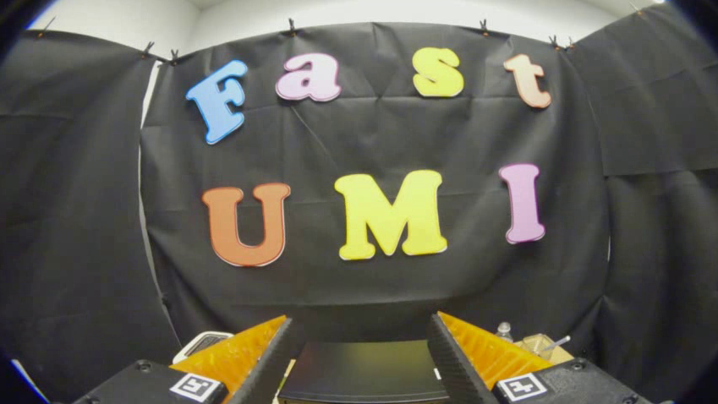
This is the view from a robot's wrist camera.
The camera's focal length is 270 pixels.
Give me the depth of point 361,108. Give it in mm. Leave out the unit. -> 865
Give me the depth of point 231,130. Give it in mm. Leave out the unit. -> 871
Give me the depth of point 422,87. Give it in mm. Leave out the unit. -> 863
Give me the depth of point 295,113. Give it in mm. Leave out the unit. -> 881
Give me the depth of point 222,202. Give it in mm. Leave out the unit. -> 853
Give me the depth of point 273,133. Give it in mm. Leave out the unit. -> 875
